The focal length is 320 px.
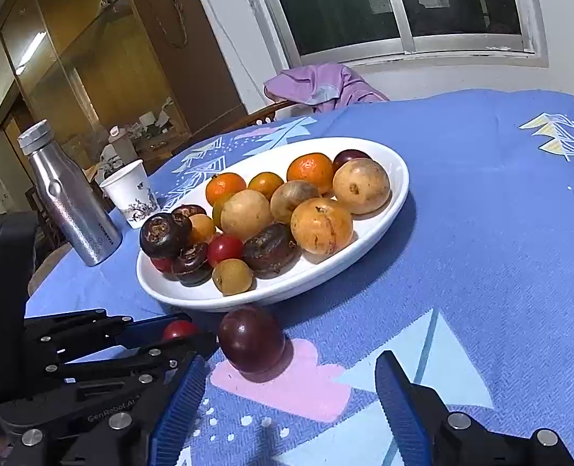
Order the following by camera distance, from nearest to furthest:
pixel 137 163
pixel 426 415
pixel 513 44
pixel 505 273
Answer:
pixel 426 415 → pixel 505 273 → pixel 137 163 → pixel 513 44

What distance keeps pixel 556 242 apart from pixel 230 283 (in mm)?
244

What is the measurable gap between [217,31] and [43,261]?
1.815 m

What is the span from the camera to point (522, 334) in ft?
0.461

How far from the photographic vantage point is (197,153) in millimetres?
637

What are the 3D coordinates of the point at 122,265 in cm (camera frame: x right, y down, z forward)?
(-20.6, 3.6, 36.9)

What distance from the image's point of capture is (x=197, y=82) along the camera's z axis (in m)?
1.248

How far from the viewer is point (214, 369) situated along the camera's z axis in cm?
19.5

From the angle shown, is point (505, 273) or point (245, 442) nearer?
point (245, 442)

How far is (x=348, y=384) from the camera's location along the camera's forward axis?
158 millimetres

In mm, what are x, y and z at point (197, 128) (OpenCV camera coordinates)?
(-368, -444, 1268)

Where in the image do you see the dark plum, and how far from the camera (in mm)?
(251, 338), 167 mm

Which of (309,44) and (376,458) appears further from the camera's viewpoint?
(309,44)

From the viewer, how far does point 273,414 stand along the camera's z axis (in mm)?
157

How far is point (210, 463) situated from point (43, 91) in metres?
2.120

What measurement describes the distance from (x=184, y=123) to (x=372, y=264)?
1.182 meters

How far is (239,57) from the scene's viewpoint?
1.368m

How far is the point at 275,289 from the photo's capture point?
183mm
